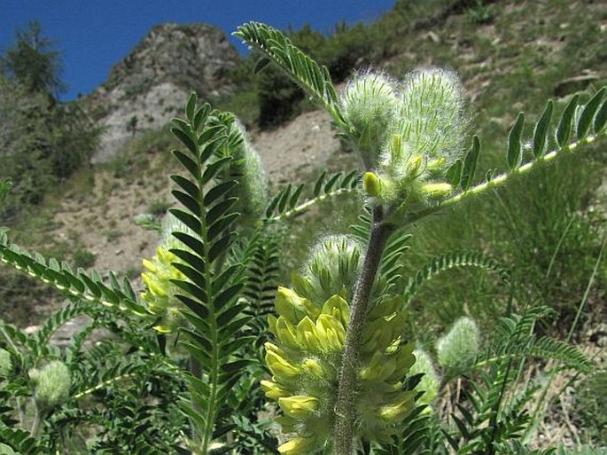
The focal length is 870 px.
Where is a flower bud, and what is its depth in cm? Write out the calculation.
Pixel: (248, 174)
Endpoints: (237, 120), (256, 216)
Apparent size = sqrt((256 - 237)^2 + (216 - 120)^2) = 98 px
Actual size: about 8.0 cm
Depth = focal length * actual size / apparent size = 870 * 8.0 / 98 = 71.0 cm
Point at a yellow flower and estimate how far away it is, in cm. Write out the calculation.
Pixel: (299, 406)
Endpoints: (278, 404), (317, 406)
Apparent size = sqrt((317 - 278)^2 + (406 - 404)^2) = 39 px
Actual size: about 2.3 cm
Depth = focal length * actual size / apparent size = 870 * 2.3 / 39 = 51.3 cm
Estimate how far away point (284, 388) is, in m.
0.53
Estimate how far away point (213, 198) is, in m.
0.54
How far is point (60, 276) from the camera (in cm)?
62.4
